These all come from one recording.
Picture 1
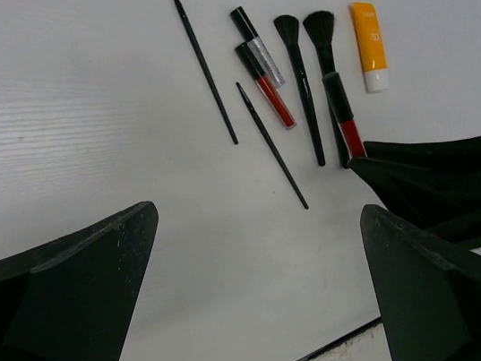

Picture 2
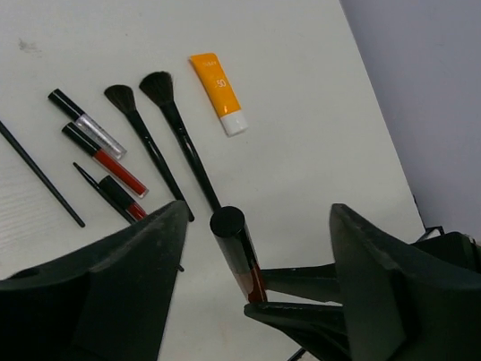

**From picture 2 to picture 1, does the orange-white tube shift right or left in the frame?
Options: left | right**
right

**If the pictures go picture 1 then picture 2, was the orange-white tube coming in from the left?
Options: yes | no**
no

